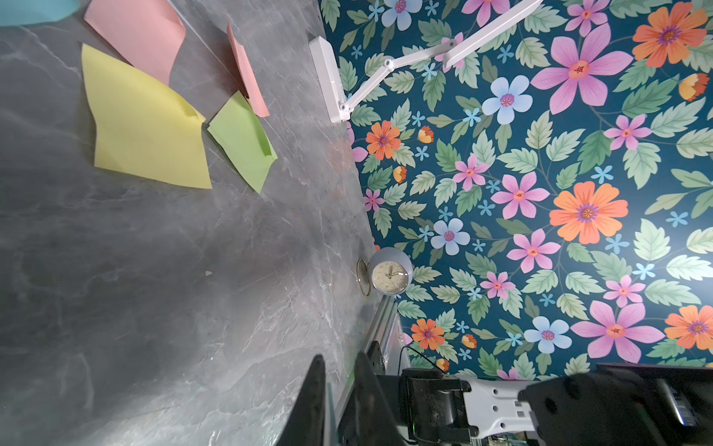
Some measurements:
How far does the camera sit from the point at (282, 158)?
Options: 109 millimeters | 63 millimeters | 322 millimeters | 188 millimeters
322 millimeters
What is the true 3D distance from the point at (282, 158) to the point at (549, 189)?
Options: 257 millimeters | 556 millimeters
556 millimeters
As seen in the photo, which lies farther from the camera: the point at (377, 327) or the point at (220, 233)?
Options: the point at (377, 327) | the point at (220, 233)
the point at (377, 327)
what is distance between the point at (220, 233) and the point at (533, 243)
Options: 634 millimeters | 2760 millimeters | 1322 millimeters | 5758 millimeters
634 millimeters
